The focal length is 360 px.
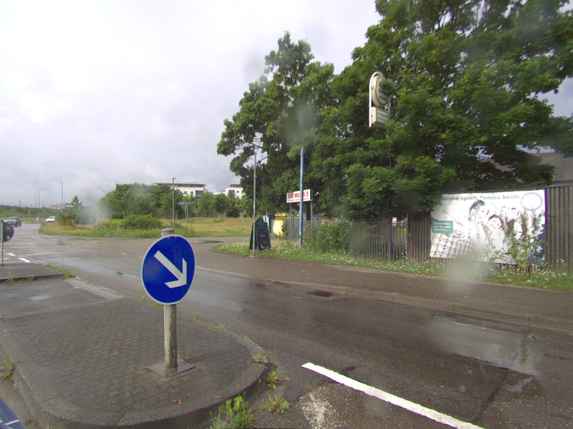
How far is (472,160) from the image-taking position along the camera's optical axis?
33.1 feet

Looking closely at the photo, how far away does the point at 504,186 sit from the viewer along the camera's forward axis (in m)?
9.90

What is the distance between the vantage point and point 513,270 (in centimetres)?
775

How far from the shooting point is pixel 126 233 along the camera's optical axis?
3107cm

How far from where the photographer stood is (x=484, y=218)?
9.07 metres

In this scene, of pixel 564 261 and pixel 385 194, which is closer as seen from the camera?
pixel 564 261

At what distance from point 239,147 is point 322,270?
37.1ft

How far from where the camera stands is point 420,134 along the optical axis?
373 inches

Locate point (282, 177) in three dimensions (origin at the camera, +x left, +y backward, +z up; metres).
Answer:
(0.22, -18.49, 1.87)

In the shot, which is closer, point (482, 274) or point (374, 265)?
point (482, 274)

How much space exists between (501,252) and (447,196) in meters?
1.93

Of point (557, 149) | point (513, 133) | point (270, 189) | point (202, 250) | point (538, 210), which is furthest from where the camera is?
point (270, 189)

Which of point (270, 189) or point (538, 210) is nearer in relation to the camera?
point (538, 210)

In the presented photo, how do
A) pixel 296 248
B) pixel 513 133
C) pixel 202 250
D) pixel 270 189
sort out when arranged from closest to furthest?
pixel 513 133
pixel 296 248
pixel 202 250
pixel 270 189

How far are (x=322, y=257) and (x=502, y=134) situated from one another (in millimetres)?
5694

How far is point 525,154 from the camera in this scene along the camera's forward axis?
10946 millimetres

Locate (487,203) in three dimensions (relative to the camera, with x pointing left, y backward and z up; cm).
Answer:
(-491, -904, 27)

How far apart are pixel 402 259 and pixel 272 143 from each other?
973 cm

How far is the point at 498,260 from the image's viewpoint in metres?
8.71

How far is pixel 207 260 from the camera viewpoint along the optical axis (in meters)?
12.2

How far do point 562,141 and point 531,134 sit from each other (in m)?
0.97

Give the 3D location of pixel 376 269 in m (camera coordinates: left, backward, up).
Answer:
(-2.28, -9.20, -1.37)

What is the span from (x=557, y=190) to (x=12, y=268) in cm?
1371
